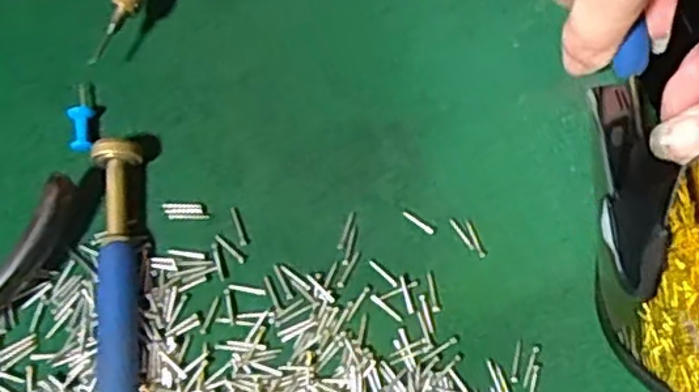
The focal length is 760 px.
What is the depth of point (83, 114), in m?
0.238
